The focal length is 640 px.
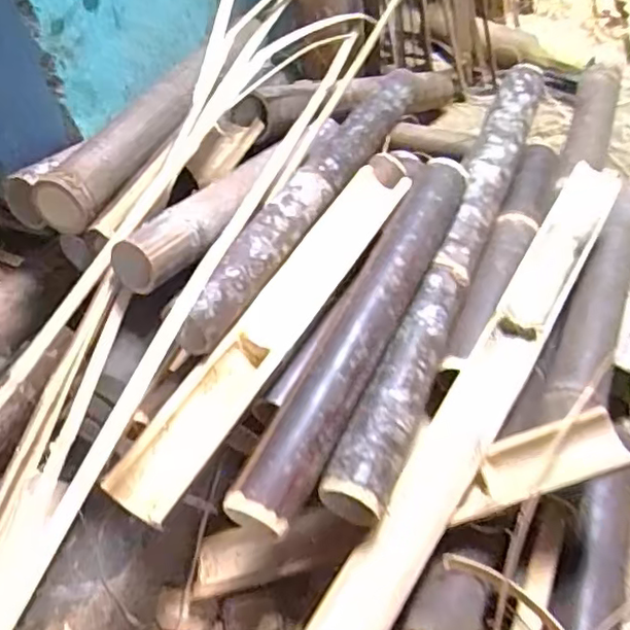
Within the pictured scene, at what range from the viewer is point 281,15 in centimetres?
86.3

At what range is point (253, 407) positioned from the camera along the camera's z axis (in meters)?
0.623

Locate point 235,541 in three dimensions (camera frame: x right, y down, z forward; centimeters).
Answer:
(-8.4, 24.0, 67.2)

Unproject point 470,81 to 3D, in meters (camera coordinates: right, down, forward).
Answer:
(0.310, -0.464, 1.267)

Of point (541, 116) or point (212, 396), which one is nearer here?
point (212, 396)

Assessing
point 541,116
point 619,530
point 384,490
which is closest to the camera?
point 384,490

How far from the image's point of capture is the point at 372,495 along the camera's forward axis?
55.3cm

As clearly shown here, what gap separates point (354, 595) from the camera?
1.829ft

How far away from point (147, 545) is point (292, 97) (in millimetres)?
594

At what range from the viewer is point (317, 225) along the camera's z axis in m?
0.762

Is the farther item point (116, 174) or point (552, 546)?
point (116, 174)

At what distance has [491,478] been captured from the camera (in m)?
0.596

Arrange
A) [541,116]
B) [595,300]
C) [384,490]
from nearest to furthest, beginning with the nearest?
[384,490] → [595,300] → [541,116]

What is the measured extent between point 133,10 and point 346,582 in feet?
2.372

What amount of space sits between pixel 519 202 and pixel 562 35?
0.715 meters

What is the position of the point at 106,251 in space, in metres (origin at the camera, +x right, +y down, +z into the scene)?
(-0.216, -0.066, 0.660)

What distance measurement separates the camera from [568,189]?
0.744m

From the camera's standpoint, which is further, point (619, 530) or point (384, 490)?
point (619, 530)

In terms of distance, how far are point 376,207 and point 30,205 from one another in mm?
396

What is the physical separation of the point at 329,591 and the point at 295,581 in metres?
0.119

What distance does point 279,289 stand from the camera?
0.742 meters

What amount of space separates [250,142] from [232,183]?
127mm

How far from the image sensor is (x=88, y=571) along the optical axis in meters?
0.706
